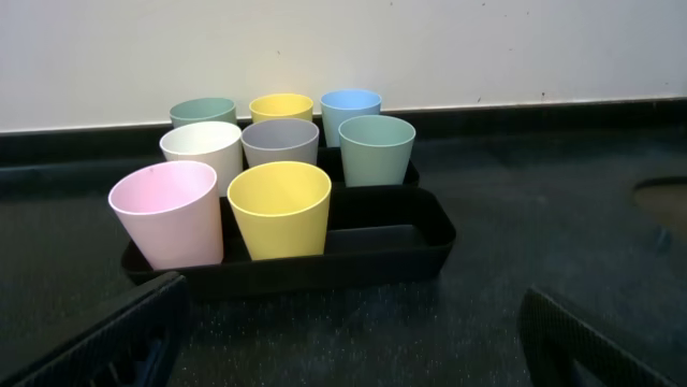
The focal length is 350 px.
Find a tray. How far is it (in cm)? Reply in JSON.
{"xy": [390, 230], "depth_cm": 34.5}
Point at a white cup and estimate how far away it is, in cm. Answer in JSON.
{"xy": [204, 141], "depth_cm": 35.6}
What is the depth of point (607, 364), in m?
0.059
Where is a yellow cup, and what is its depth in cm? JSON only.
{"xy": [277, 194], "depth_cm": 29.9}
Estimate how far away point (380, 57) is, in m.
0.450
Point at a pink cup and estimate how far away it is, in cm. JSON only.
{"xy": [163, 199], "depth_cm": 28.8}
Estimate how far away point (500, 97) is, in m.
0.500
